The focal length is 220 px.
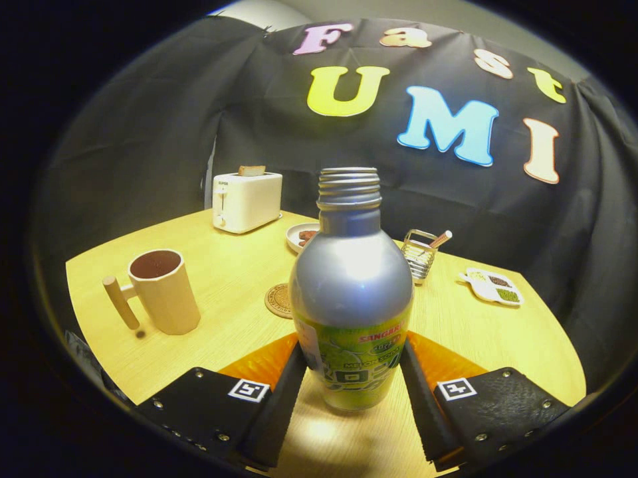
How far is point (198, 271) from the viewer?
37.5cm

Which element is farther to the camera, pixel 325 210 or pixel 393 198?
pixel 393 198

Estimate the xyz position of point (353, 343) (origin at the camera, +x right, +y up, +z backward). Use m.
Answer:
(0.014, -0.052, -0.084)

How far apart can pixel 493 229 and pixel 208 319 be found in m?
0.768

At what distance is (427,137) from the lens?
1.800ft

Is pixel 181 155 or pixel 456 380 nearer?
pixel 456 380

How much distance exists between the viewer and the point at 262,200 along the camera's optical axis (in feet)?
1.919

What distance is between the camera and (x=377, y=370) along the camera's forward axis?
9.4 cm

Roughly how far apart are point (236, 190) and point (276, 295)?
1.086 ft

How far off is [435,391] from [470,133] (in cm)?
74.2

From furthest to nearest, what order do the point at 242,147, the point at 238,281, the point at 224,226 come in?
the point at 242,147, the point at 224,226, the point at 238,281

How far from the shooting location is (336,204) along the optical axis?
3.35 inches

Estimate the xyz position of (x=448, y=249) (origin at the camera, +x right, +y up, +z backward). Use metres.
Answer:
(0.417, -0.038, -0.614)

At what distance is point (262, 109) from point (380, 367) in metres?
1.088

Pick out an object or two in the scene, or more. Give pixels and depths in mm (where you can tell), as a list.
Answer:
- wooden peg handle (121,304)
- small plate (301,236): 540 mm
- wire holder (418,252)
- pale wooden bench (487,345): 209 mm
- round brown coaster (277,300): 304 mm
- flat divided dish (492,285): 357 mm

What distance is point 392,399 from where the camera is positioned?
0.466 feet

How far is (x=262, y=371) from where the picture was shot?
89 mm

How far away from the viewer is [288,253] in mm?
471
